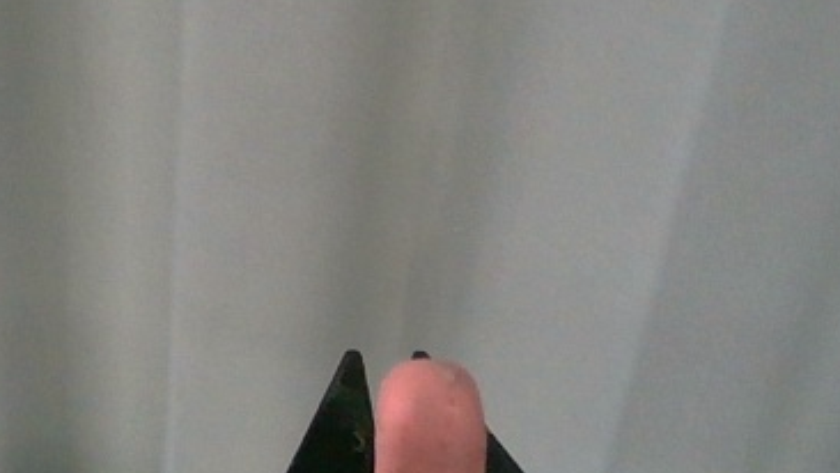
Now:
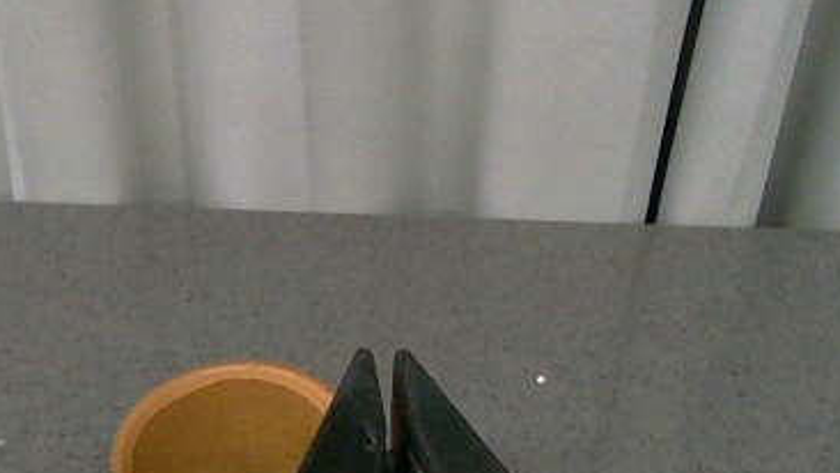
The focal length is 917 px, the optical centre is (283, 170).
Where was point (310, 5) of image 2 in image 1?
[628, 461]
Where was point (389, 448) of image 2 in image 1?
on the gripper
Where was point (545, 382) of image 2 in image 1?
out of view
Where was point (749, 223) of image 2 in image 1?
out of view
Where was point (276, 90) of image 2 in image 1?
out of view
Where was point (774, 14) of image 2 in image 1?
out of view
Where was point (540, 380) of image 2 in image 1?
out of view
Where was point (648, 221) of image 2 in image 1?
out of view
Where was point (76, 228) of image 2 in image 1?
out of view
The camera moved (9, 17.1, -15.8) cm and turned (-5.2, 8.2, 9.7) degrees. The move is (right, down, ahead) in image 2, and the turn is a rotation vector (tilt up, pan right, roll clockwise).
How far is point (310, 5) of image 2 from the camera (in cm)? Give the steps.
In image 1: (628, 461)
Lens distortion: small
With the camera's turn undone = (628, 461) rotated by (5.2, -8.2, -9.7) degrees = (514, 314)
Shift in y = 314 - 5 = 309 px
Pixels from centre = 314 - 170 = 144 px
Depth = (focal length * move down - pixels from centre * move ahead) / shift = (917 * 17.1 - 144 * (-15.8)) / 309 = (15680.7 - (-2275.2)) / 309 = 17955.9 / 309 = 58.1 cm
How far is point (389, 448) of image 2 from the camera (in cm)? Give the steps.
In image 1: it moves with the camera, so can't triangulate
Estimated depth ~ 8.3 cm
